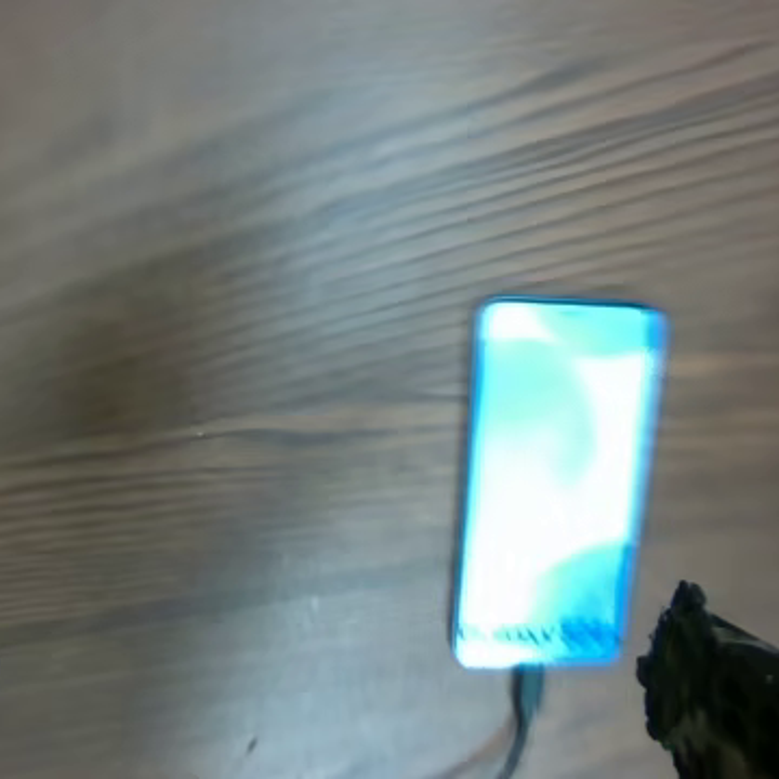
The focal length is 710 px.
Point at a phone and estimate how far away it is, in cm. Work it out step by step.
Pixel: (568, 353)
Endpoints: (545, 662), (572, 299)
Apparent size = √((572 − 545)² + (662 − 299)²) = 364 px
Actual size ≈ 15.7 cm
Depth = focal length × actual size ÷ apparent size = 710 × 15.7 ÷ 364 = 30.6 cm
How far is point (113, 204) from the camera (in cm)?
26.5
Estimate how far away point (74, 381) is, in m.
0.275
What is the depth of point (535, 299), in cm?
28.6
